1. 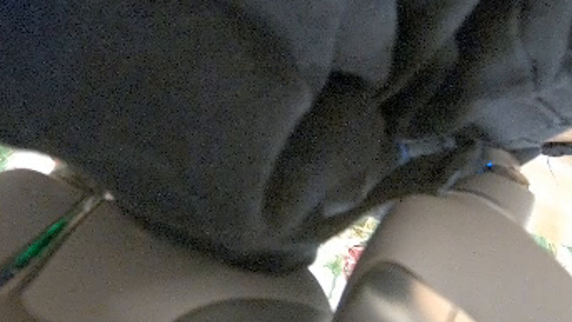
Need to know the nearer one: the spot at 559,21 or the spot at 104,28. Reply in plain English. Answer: It's the spot at 104,28.
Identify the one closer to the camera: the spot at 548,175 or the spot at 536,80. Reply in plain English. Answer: The spot at 536,80 is closest.
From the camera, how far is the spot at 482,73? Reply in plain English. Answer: 7.6 cm.
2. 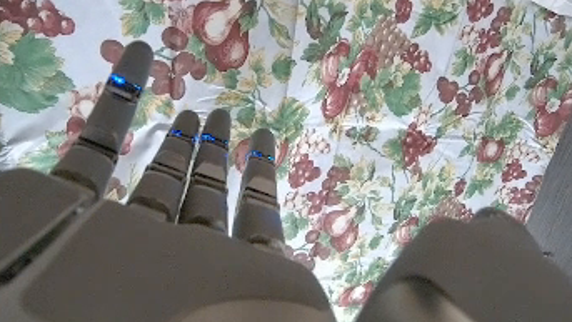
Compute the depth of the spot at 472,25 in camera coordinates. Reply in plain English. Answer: Depth: 67.7 cm.
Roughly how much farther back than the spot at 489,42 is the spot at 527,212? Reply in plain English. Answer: Close to 29.3 cm.
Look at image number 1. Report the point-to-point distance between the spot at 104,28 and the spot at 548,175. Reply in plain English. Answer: approx 30.1 cm
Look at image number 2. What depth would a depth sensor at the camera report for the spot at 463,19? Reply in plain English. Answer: Roughly 66.2 cm.
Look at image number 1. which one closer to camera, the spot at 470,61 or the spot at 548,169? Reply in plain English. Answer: Pretty sure it's the spot at 470,61.
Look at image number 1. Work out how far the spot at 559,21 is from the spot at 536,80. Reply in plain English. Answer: I'd say 1.2 cm.
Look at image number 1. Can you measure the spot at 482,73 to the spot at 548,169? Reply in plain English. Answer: I get 22.0 cm.
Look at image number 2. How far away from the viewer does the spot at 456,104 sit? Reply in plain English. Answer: Roughly 73.0 cm.
